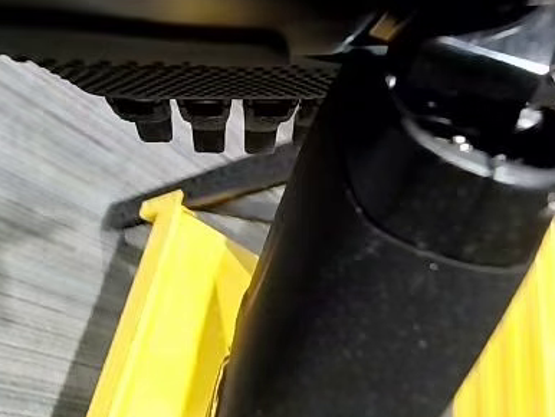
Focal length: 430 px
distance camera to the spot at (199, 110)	13 cm
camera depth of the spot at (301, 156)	8 cm
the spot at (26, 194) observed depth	61 cm
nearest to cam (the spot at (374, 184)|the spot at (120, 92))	the spot at (374, 184)
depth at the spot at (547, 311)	27 cm
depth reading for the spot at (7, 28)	6 cm
